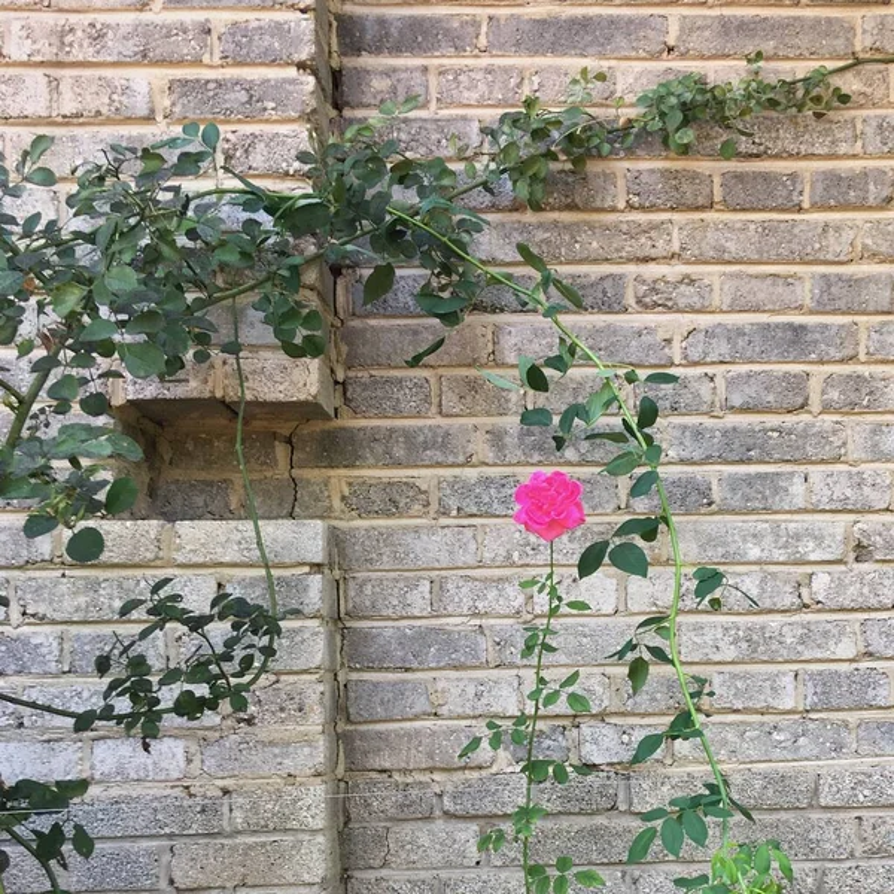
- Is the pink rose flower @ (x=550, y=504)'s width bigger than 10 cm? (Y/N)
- N.
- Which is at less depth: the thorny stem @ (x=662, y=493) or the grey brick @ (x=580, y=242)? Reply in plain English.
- Of the two, the thorny stem @ (x=662, y=493) and the grey brick @ (x=580, y=242), the one nearest the camera is the thorny stem.
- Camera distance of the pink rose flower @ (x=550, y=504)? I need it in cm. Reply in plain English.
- The camera is separated from the pink rose flower @ (x=550, y=504) by 140 cm.
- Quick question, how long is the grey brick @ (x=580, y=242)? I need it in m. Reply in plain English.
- Judging from the image, the grey brick @ (x=580, y=242) is about 0.23 m long.
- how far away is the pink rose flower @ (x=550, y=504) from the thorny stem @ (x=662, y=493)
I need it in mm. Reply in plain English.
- A string stretched from the thorny stem @ (x=662, y=493) to the pink rose flower @ (x=550, y=504) would measure 119 mm.
